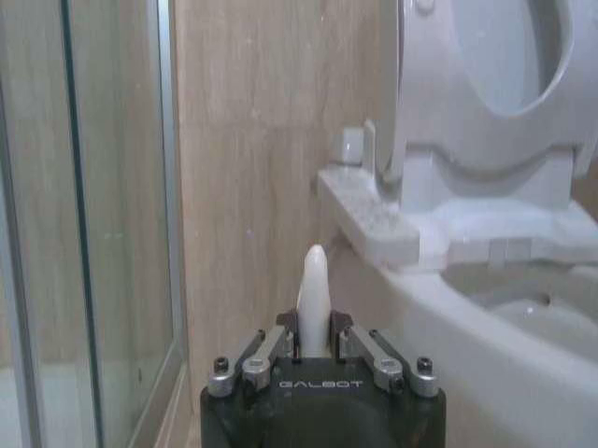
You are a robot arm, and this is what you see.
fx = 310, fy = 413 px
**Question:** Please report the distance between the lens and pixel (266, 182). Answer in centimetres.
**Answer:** 74.4

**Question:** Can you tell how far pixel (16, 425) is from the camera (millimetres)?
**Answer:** 308

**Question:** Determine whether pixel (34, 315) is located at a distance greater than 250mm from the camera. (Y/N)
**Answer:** Y.

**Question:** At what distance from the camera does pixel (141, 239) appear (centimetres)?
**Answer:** 61.9

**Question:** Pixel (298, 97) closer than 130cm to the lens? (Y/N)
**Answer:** Y.

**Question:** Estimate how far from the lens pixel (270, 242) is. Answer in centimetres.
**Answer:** 76.9

